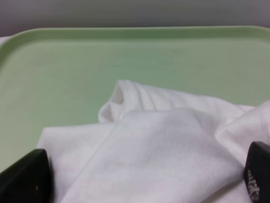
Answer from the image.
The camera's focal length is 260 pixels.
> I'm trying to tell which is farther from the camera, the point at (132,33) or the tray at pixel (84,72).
Looks like the point at (132,33).
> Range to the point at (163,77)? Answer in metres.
I'd estimate 0.216 metres.
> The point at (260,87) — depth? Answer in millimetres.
The point at (260,87) sits about 208 millimetres away.
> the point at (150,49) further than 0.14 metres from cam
yes
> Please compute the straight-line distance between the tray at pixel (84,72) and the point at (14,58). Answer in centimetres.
Just about 7.0 centimetres.
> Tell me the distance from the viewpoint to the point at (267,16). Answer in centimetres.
27.7 centimetres.
